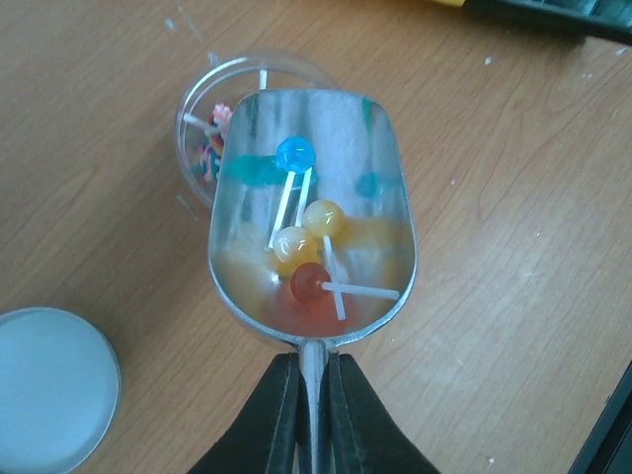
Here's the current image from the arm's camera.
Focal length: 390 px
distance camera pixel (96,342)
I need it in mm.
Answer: The depth is 204 mm.
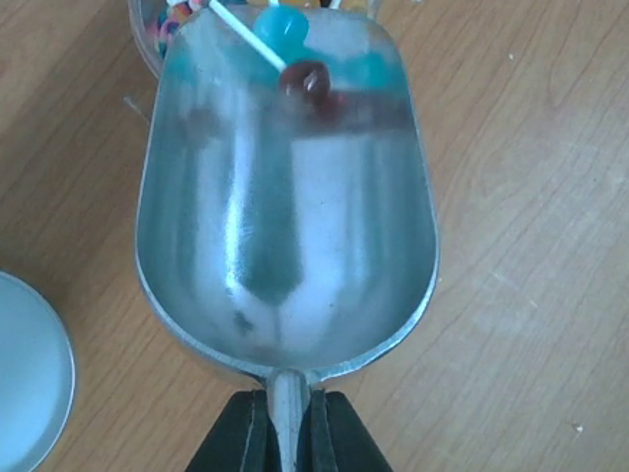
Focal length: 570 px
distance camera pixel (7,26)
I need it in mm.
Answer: The depth is 223 mm.
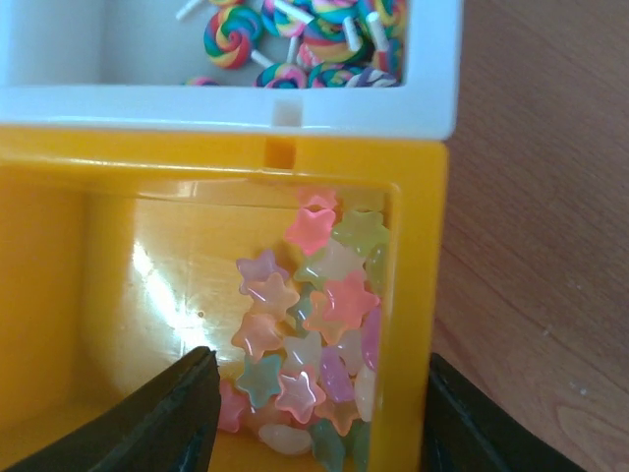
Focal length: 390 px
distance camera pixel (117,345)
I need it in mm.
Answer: The depth is 181 mm.
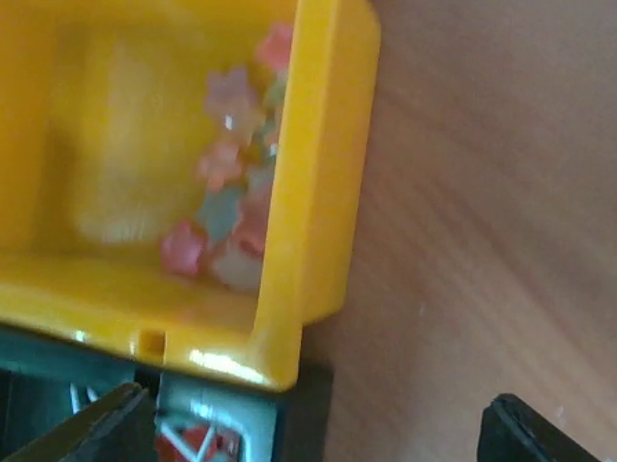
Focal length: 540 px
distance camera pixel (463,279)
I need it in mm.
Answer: The depth is 179 mm.
